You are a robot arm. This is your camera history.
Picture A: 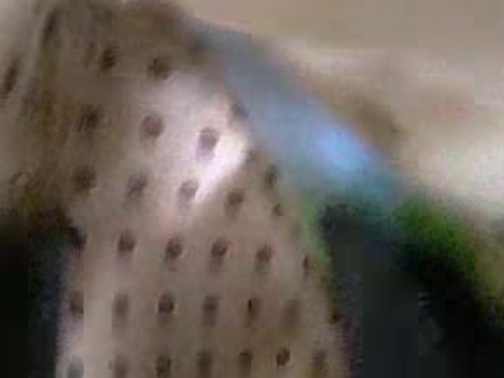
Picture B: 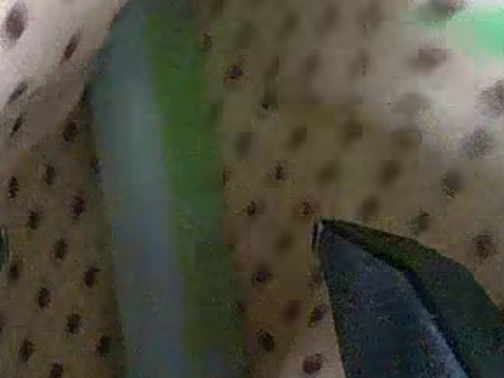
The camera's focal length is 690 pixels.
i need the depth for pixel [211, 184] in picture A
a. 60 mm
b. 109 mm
b.
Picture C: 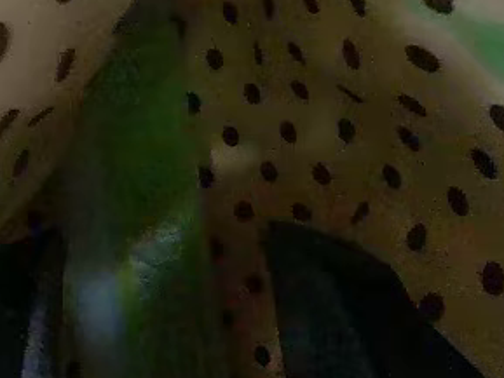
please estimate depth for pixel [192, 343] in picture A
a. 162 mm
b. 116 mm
b.
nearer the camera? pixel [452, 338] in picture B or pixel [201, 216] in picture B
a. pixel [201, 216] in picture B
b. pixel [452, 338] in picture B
b.
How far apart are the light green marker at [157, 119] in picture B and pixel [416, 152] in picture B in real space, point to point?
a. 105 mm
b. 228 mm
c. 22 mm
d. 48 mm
d.
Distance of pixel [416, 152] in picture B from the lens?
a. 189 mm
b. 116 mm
b.
